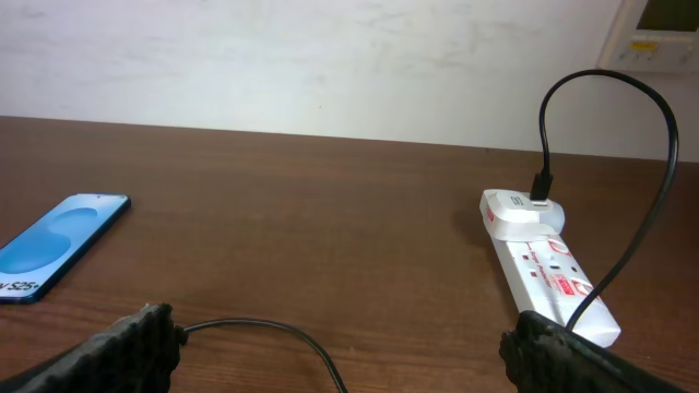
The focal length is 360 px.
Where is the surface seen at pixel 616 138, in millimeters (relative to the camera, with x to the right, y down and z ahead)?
(456, -97, 593)

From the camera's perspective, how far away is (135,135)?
1.968ft

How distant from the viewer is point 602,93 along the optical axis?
21.91 inches

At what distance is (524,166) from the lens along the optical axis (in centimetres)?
55.6

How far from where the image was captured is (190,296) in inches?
12.06

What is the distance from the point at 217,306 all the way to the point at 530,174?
469mm

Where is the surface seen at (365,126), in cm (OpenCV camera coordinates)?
(3.2, -12.0, 61.4)

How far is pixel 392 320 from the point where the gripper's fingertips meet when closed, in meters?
0.214

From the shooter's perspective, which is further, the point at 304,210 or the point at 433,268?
the point at 304,210

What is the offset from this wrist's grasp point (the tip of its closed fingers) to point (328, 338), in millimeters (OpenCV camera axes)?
(-14, 77, 181)

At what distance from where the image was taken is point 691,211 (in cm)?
46.0

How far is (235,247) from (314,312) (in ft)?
0.388

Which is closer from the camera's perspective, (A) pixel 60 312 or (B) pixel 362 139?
(A) pixel 60 312

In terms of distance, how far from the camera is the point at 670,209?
46.3 cm

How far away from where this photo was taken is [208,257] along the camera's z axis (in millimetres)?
351

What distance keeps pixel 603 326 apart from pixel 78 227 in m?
0.489

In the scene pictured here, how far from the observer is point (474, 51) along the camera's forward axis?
1.768 feet

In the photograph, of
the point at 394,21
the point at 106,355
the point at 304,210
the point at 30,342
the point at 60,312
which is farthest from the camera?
the point at 394,21

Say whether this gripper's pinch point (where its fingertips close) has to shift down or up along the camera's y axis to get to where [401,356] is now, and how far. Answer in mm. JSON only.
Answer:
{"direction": "down", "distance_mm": 86}

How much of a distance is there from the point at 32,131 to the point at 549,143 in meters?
0.882

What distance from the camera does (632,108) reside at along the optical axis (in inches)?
22.24

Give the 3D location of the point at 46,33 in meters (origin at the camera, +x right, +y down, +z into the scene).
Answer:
(-0.486, -0.262, 0.569)

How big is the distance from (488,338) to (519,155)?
400mm

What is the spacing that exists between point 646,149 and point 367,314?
60.6 cm

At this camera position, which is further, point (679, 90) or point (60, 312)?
point (679, 90)

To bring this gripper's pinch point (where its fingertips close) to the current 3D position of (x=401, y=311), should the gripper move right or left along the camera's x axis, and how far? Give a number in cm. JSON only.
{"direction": "right", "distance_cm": 4.7}

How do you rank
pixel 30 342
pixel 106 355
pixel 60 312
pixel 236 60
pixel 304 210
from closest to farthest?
1. pixel 106 355
2. pixel 30 342
3. pixel 60 312
4. pixel 304 210
5. pixel 236 60
